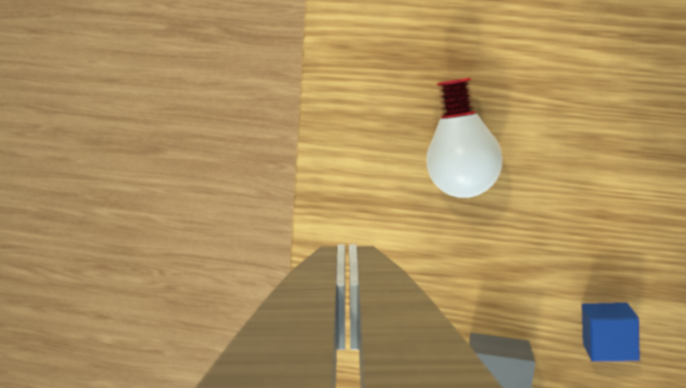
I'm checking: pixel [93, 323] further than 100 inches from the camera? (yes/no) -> no
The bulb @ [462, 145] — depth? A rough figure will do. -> around 16 inches
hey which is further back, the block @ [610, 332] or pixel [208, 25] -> pixel [208, 25]
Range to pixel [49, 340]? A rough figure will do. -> around 56 inches
